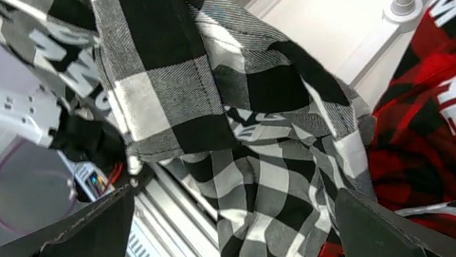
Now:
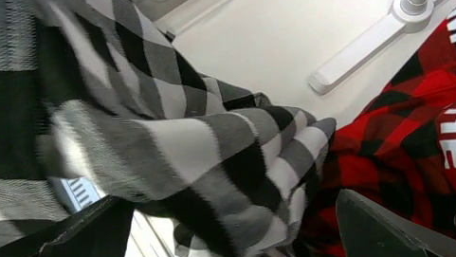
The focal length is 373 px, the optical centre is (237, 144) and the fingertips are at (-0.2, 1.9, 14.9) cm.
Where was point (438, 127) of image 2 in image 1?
[436, 100]
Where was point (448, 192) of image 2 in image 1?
out of view
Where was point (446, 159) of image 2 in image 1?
[451, 126]
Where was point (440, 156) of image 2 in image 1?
[445, 126]
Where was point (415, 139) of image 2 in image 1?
[420, 117]
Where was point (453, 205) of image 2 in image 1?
out of view
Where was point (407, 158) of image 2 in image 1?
[418, 138]
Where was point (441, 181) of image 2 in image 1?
[455, 150]
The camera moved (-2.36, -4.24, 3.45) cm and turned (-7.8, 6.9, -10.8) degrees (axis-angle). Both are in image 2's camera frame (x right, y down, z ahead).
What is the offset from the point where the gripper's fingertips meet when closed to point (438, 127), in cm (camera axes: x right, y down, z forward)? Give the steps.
Same point in image 1: (436, 100)
Lens distortion: small
Corrected for the turn = (436, 100) rotated by (7.8, -6.9, 10.8) degrees = (394, 85)
Disparity in x = 394 - 438 = -44 px
Pixels from centre = 394 - 237 = 157 px
Depth = (focal length * move right - pixels from centre * move ahead) / disparity = (373 * (-2.36) - 157 * 3.45) / (-44) = (-880.28 - 541.65) / (-44) = -1421.93 / (-44) = 32.3 cm
Right of the camera ~ 17.6 cm
Down from the camera ~ -1.5 cm
Offset = (right, down, depth) - fingertips = (17.6, -1.5, 32.3) - (-0.2, 1.9, 14.9) = (17.8, -3.4, 17.4) cm
Between the fingers? no
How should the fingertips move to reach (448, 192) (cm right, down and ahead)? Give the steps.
Same point in image 1: out of view, so can't triangulate
Estimated depth ~ 33.1 cm
Right of the camera ~ 19.0 cm
Down from the camera ~ 4.4 cm
Offset = (right, down, depth) - fingertips = (19.0, 4.4, 33.1) - (-0.2, 1.9, 14.9) = (19.2, 2.5, 18.2) cm
Between the fingers? no
